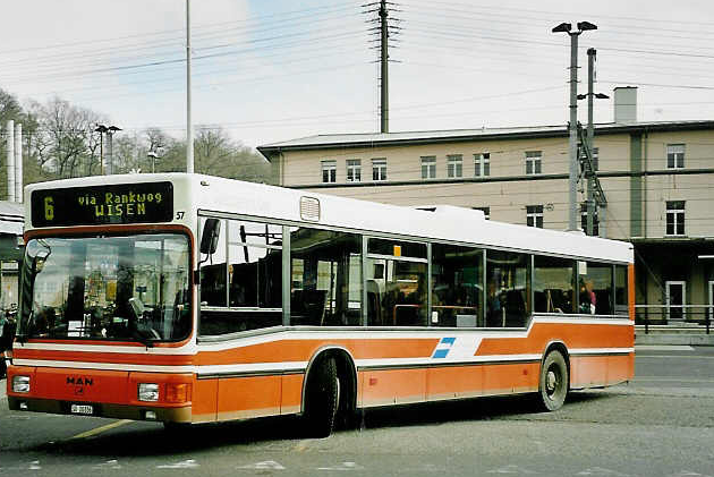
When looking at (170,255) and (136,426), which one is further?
(136,426)

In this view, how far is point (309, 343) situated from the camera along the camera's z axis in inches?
455

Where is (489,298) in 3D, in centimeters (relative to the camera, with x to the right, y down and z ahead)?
(184, 84, 1476)

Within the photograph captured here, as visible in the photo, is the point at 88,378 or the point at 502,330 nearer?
the point at 88,378

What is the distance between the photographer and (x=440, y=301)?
13.8m

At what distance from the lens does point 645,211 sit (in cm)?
6013

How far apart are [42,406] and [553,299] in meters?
8.43

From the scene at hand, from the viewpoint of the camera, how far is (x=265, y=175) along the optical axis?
58.5 metres

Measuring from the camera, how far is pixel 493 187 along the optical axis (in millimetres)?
63569

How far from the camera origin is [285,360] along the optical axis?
36.7 ft

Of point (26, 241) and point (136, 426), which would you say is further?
point (136, 426)

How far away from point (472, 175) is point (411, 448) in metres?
53.9

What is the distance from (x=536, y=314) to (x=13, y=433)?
7.65 metres

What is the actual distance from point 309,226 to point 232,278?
151cm

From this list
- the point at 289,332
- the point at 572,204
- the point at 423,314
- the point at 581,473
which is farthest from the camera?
the point at 572,204

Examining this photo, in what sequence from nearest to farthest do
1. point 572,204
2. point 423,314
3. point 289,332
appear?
point 289,332 < point 423,314 < point 572,204

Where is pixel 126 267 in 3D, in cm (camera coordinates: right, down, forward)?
(-230, 29, 1038)

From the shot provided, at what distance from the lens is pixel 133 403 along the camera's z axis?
396 inches

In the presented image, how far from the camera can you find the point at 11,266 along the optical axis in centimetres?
3603

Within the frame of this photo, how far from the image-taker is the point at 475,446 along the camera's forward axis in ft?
37.3

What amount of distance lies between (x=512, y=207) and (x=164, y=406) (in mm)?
54312

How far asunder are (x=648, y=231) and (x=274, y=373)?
52.1 m

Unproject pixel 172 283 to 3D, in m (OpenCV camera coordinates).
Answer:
(-1.80, 0.44, 10.17)
